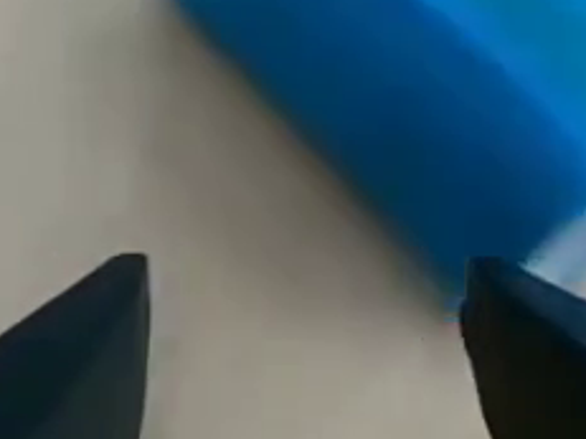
### Please compute the straight-line distance between pixel (219,232) and pixel (150,3). Give it in mm.
59

### Is distance camera to pixel (145,92) smaller than 300 mm? Answer yes or no.
Yes

### Compute the depth of pixel (150,3) in camera coordinates. Give it in mm.
175

### Find the distance between pixel (219,232) and the camera. Give it in mm.
148

### Depth to pixel (465,326), please. Give it in mm.
109

### distance pixel (46,44) and pixel (110,140)
Give it in mm.
29

